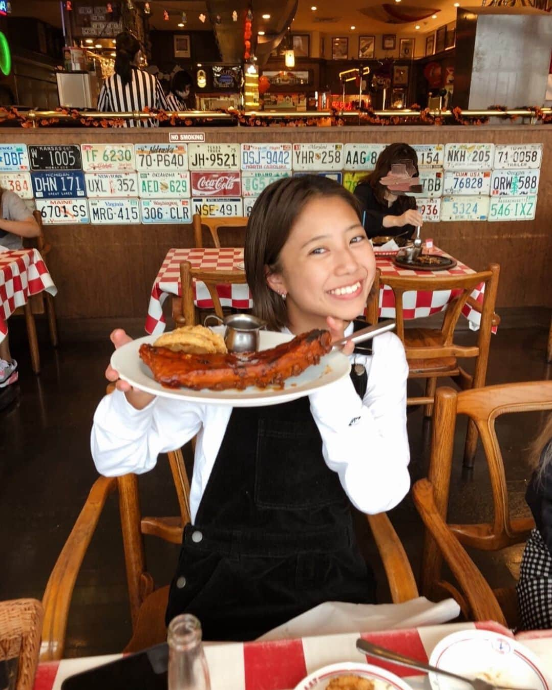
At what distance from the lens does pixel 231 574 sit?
1.22m

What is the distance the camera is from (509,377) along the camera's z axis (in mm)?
4031

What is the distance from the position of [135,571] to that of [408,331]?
2.30m

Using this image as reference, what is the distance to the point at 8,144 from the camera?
14.6 feet

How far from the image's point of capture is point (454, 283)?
2449 mm

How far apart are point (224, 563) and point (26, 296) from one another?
10.1 feet

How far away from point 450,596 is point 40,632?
3.38 ft

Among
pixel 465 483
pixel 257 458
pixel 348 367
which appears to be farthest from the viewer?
pixel 465 483

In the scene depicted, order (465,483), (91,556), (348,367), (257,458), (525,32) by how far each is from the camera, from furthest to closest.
(525,32)
(465,483)
(91,556)
(257,458)
(348,367)

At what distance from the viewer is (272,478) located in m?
1.28

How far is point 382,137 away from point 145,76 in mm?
2534

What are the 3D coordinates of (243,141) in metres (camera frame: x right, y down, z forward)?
(-0.27, -1.71, 4.60)

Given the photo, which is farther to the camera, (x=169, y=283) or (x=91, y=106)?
(x=91, y=106)

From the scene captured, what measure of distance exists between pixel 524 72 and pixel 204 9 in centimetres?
596

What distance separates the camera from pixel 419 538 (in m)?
2.42

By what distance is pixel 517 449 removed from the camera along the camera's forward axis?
308cm

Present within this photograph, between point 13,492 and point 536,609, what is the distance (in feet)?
8.04

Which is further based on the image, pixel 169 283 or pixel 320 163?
pixel 320 163

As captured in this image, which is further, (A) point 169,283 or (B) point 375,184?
(B) point 375,184

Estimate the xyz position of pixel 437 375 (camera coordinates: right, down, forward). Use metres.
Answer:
(0.85, 0.16, 2.89)

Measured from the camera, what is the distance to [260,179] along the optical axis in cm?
471

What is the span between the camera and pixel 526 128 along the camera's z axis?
469cm

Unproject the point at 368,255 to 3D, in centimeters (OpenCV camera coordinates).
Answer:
(23, -23, 138)
